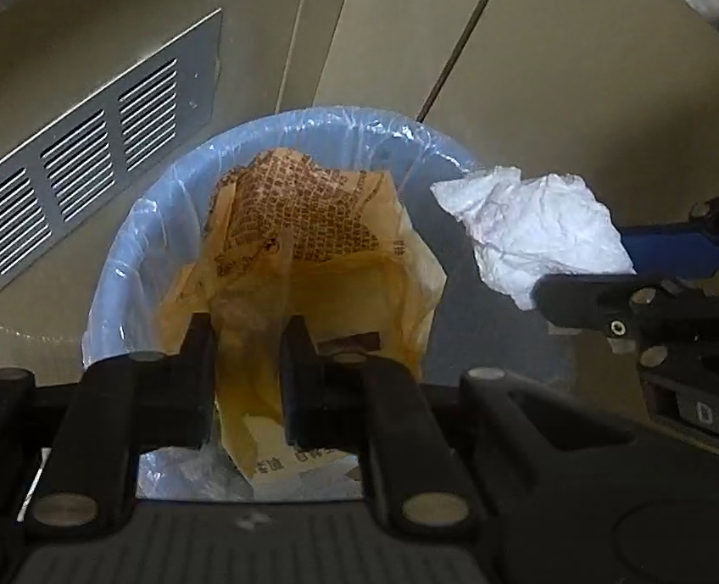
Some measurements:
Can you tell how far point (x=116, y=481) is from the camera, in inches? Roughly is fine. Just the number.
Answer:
3
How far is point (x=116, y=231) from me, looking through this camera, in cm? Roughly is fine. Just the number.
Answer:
30
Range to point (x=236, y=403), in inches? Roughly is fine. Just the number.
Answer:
6
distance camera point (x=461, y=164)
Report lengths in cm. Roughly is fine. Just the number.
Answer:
35
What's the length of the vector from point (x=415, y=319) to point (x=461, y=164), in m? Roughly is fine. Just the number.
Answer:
0.21
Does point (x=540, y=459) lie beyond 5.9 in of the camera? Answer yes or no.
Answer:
no
